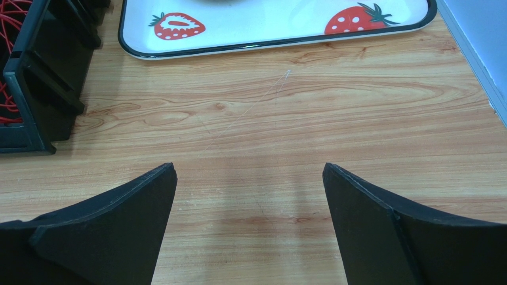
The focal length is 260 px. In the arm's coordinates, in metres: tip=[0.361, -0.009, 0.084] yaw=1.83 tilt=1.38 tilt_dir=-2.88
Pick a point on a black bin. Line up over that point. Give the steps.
Black bin: at (44, 61)
Going straight down, the gripper lands at: (252, 202)
Error right in the picture ≈ -0.162 m
Error up in the picture ≈ 0.096 m
Picture right, in the arm's axes = (cos(yaw), sin(yaw)) = (cos(1.83), sin(1.83)) = (-0.256, 0.967)
Picture up, in the arm's axes = (-sin(yaw), cos(yaw)) = (-0.967, -0.256)
Move = error right × picture right + error up × picture up = -0.162 × (-0.256, 0.967) + 0.096 × (-0.967, -0.256) = (-0.051, -0.181) m
New position = tip + move = (0.361, -0.009) + (-0.051, -0.181) = (0.310, -0.190) m
Length of the move = √((-0.051)² + (-0.181)²) = 0.188 m
Lined up already (within 0.02 m)? 0.188 ≥ 0.02, so no
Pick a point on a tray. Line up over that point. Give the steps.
Tray: at (175, 28)
Going straight down, the gripper lands at: (252, 202)
Error right in the picture ≈ -0.089 m
Error up in the picture ≈ 0.203 m
Picture right, in the arm's axes = (cos(yaw), sin(yaw)) = (cos(1.83), sin(1.83)) = (-0.256, 0.967)
Picture up, in the arm's axes = (-sin(yaw), cos(yaw)) = (-0.967, -0.256)
Move = error right × picture right + error up × picture up = -0.089 × (-0.256, 0.967) + 0.203 × (-0.967, -0.256) = (-0.174, -0.138) m
New position = tip + move = (0.361, -0.009) + (-0.174, -0.138) = (0.187, -0.147) m
Length of the move = √((-0.174)² + (-0.138)²) = 0.222 m
Lined up already (within 0.02 m)? 0.222 ≥ 0.02, so no
